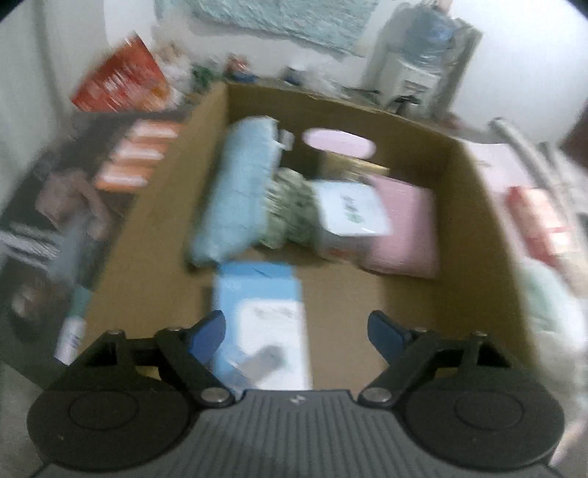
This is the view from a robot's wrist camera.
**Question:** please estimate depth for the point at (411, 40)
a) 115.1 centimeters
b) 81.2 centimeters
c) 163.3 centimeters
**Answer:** a) 115.1 centimeters

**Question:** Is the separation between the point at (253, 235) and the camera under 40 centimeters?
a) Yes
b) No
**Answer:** a) Yes

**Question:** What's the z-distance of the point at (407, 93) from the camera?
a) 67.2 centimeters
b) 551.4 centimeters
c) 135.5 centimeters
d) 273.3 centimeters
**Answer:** c) 135.5 centimeters

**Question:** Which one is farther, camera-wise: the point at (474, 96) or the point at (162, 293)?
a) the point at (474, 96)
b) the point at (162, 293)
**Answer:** a) the point at (474, 96)

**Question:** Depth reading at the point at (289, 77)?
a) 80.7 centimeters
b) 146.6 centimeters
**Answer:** b) 146.6 centimeters

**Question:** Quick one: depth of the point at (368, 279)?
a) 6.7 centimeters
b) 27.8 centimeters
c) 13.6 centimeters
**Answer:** b) 27.8 centimeters

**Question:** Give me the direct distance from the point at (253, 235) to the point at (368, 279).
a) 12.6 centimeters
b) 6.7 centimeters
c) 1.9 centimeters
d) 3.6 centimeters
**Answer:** a) 12.6 centimeters

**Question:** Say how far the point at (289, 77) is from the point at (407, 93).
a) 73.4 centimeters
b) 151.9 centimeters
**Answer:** a) 73.4 centimeters

